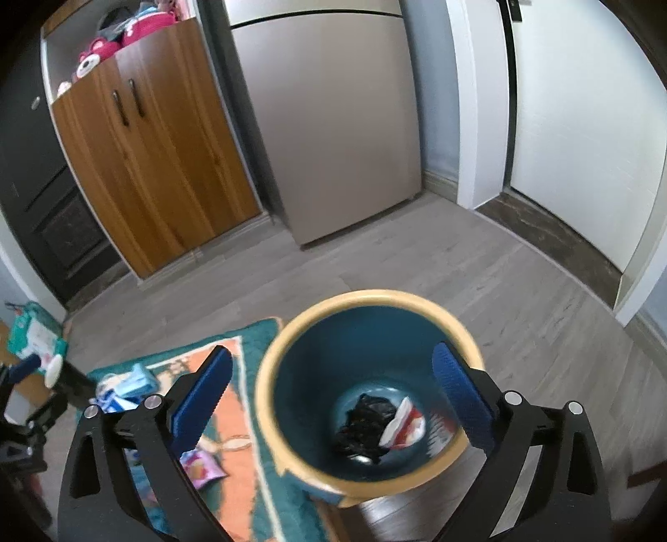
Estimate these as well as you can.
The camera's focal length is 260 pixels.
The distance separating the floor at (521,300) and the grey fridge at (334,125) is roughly 73.4 cm.
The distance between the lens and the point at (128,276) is 107.2 cm.
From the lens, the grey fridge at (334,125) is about 66.6 cm away.
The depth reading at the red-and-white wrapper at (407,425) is 40.3 cm.
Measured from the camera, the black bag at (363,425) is 40.5 cm away.
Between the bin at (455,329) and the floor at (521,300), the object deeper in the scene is the floor.
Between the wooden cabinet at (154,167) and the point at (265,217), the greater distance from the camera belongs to the point at (265,217).
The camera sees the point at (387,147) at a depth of 79.4 cm.
